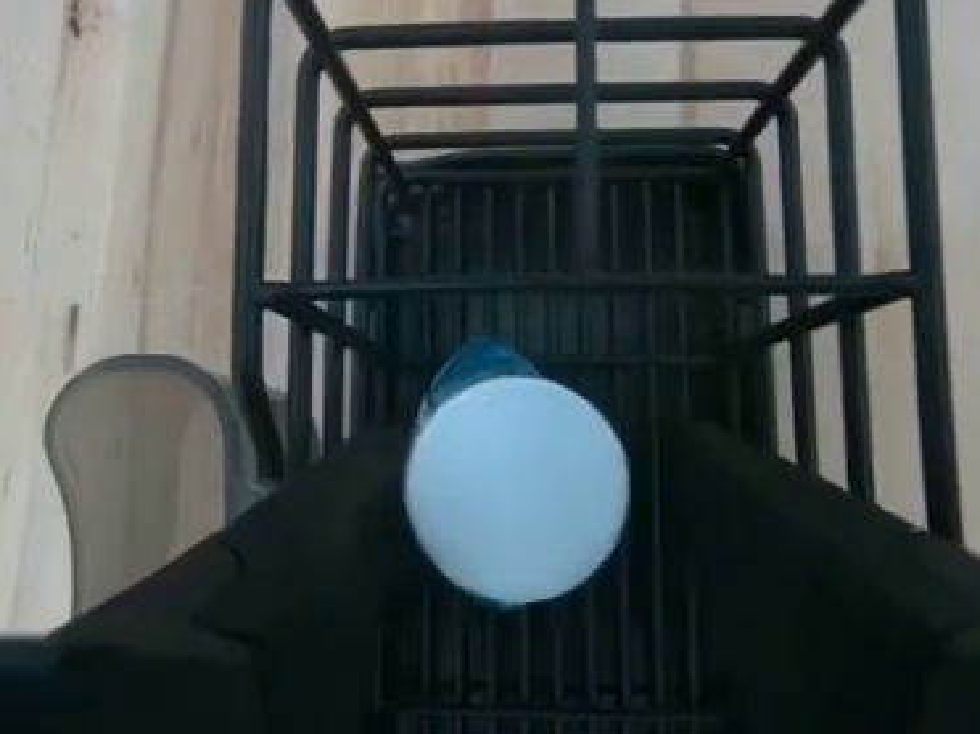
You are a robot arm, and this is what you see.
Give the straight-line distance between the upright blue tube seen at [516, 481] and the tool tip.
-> 28 millimeters
